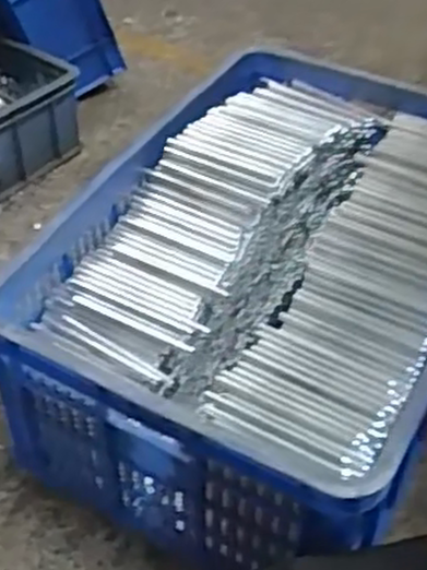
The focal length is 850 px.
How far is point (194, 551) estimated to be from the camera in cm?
86.5

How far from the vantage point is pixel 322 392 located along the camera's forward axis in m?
0.810

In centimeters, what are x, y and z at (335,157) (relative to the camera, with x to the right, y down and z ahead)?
(16.0, -16.6, 110.2)

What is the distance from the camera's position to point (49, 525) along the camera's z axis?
0.896 meters

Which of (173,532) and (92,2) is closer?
(173,532)

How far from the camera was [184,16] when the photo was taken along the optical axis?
168.3 cm

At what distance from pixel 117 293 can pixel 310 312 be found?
0.204 metres

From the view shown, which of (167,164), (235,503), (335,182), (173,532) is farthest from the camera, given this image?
(335,182)

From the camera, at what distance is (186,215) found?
0.963 meters

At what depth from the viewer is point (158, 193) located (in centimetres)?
98.5

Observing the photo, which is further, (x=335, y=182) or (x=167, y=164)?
(x=335, y=182)

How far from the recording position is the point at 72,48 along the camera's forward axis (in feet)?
4.424

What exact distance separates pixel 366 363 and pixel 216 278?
0.602 feet

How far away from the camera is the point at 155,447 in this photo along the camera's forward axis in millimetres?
761

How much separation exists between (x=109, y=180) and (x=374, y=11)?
0.948 metres

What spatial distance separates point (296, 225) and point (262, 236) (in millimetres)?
119

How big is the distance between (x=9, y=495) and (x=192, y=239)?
13.49 inches

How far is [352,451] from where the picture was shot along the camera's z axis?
2.475 ft

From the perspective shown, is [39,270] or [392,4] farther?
[392,4]

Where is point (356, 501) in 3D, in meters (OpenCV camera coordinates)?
(0.117, 0.178, 0.707)

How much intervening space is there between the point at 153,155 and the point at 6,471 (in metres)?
0.401

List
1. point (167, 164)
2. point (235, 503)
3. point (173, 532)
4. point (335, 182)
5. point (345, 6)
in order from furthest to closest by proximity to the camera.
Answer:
point (345, 6)
point (335, 182)
point (167, 164)
point (173, 532)
point (235, 503)

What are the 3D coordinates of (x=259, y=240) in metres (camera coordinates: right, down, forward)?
(0.053, -0.051, 0.977)
